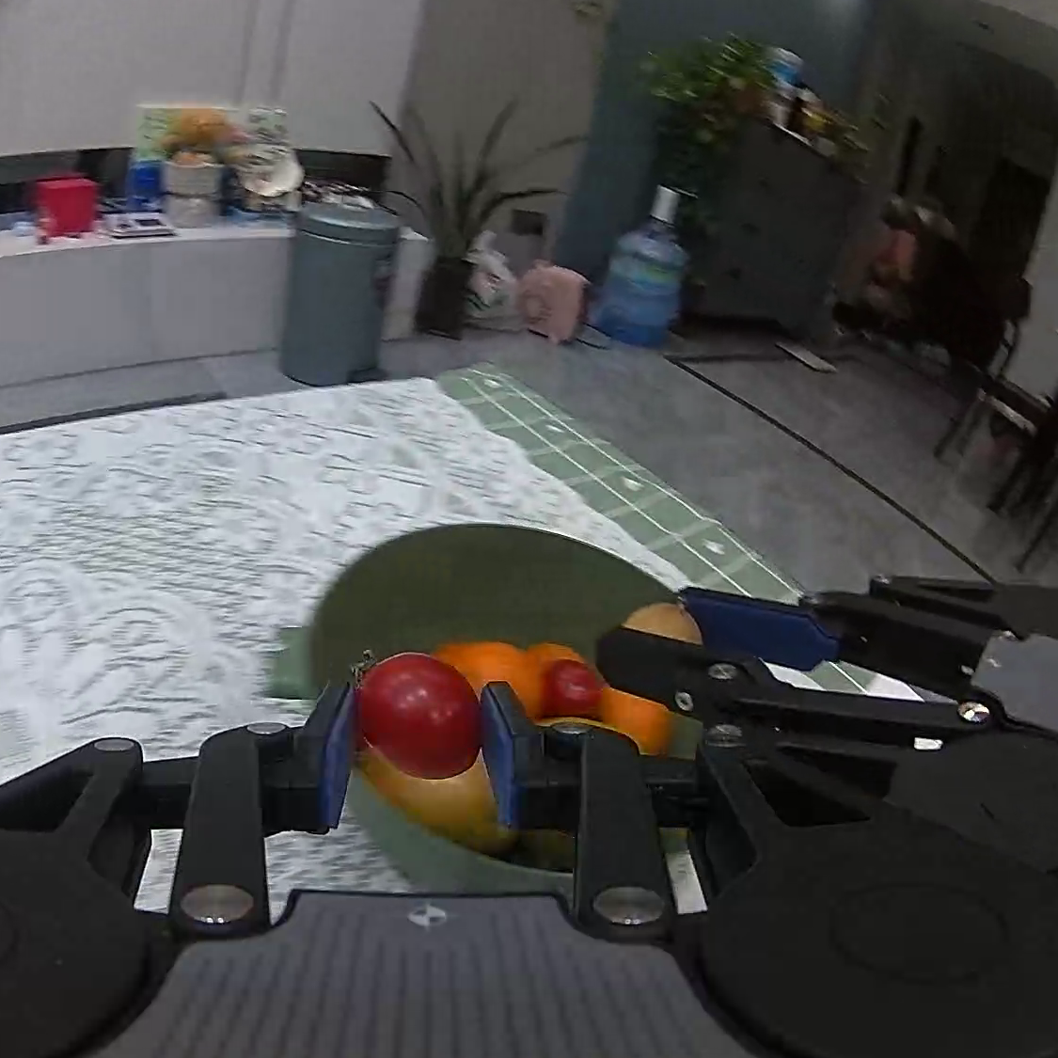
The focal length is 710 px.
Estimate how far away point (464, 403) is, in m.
0.678
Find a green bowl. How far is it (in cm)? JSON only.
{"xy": [480, 574], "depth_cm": 36.3}
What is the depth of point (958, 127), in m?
3.343
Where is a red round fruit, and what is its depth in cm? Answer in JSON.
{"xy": [420, 712], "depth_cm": 14.6}
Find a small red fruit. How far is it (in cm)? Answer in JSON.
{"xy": [571, 684], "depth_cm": 31.3}
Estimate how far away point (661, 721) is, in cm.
31.6
